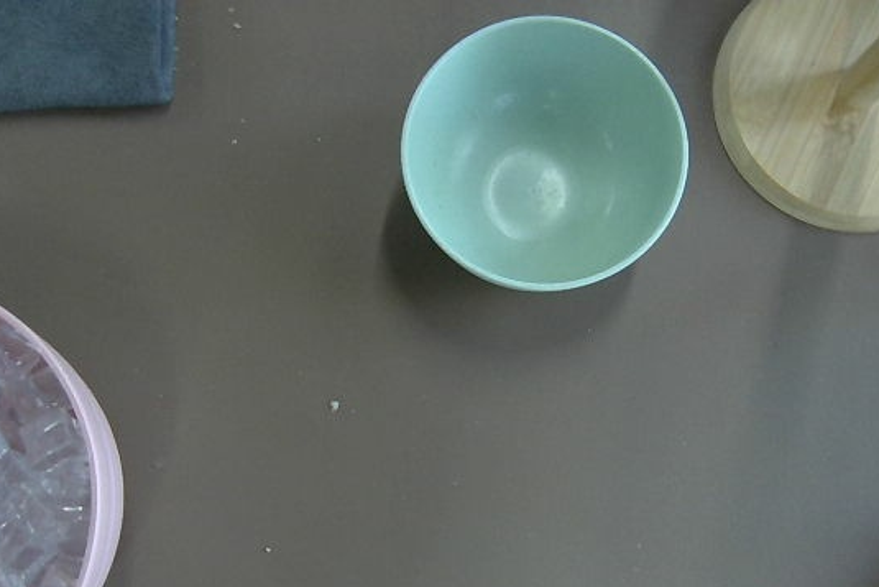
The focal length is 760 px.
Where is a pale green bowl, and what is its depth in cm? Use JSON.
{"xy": [546, 132], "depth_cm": 40.0}
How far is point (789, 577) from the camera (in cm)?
39.0
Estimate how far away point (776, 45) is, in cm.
40.7
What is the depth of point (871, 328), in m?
0.403
